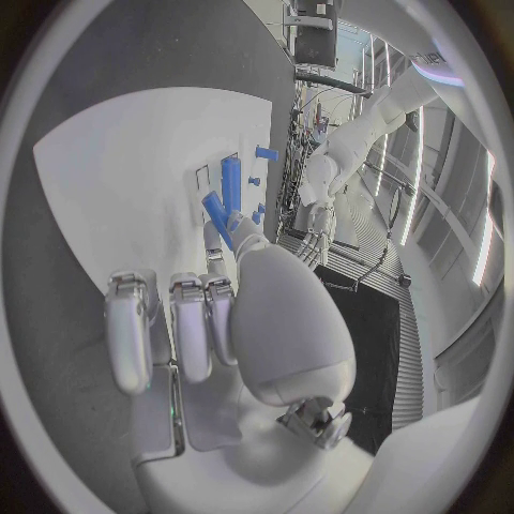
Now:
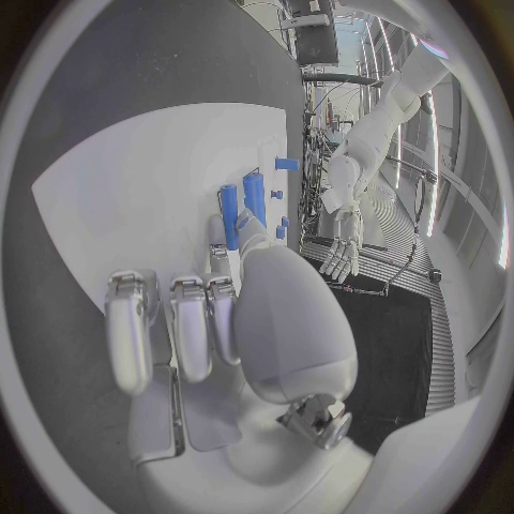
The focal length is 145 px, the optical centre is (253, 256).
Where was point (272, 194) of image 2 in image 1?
[250, 180]
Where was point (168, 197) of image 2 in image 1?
[156, 166]
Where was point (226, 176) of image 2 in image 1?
[205, 156]
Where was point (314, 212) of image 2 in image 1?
[292, 206]
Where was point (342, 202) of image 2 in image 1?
[317, 198]
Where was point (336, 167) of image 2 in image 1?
[315, 164]
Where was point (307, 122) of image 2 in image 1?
[294, 118]
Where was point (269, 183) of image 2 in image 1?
[247, 169]
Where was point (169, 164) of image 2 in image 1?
[160, 137]
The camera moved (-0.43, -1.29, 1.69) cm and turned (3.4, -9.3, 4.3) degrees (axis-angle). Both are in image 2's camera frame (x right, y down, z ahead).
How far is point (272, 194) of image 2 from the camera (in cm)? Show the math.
Same point in image 1: (250, 180)
Lens distortion: too large to triangulate
Depth by eye ≈ 25.2 cm
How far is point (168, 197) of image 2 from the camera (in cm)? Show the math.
Same point in image 1: (156, 166)
Lens distortion: too large to triangulate
Depth by eye ≈ 9.5 cm
